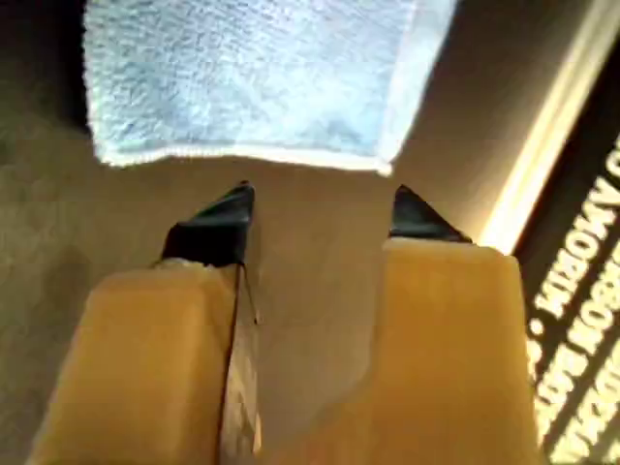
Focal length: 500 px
How far is the surface at (15,83) from me, looking through this camera? Report lengths in inches.

7.2 inches

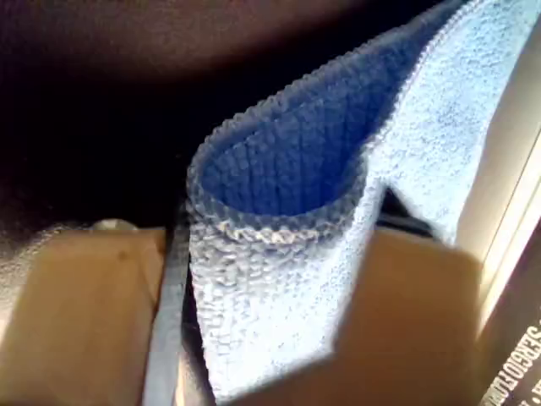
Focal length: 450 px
How far is the surface at (55,47) from me, looking through this camera? Report lengths in inches.

4.2 inches

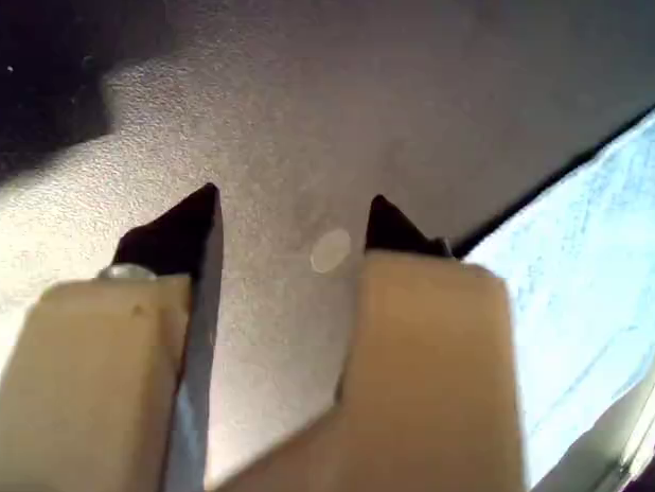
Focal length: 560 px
How far is the surface at (537,65) from me, looking through this camera? Report lengths in inches.

10.3 inches

